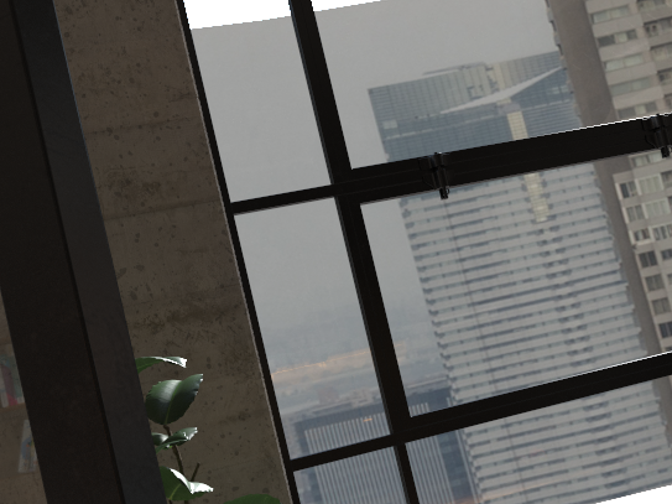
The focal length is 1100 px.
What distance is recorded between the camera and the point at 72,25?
2.50 m

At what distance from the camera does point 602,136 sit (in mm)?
2980

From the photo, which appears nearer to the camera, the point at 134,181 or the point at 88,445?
the point at 88,445

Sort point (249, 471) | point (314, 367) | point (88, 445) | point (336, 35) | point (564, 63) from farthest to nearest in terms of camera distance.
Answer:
point (564, 63), point (336, 35), point (314, 367), point (249, 471), point (88, 445)

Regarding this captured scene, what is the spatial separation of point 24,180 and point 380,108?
2.33m

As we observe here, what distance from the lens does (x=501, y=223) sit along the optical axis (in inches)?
112

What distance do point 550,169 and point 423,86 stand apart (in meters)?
0.40

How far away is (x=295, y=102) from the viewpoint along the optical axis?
2.73 meters

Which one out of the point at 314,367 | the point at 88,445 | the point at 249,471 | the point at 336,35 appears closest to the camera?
the point at 88,445

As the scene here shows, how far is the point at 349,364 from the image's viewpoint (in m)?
2.65

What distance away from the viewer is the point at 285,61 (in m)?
2.74

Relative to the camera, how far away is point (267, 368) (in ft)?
8.37

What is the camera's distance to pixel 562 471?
278 cm

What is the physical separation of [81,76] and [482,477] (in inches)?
53.3

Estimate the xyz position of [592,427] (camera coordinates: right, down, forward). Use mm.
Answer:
(655, 451, 2826)

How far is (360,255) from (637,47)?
101 cm

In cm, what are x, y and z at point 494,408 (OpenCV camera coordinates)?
(39, 39, 274)

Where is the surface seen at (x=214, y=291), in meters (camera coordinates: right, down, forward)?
(-0.28, 0.09, 2.50)

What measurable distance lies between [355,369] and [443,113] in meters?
0.70

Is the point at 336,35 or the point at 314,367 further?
the point at 336,35

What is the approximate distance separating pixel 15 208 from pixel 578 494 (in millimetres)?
2484

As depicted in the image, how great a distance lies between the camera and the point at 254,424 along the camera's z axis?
8.10ft

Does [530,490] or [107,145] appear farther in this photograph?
[530,490]
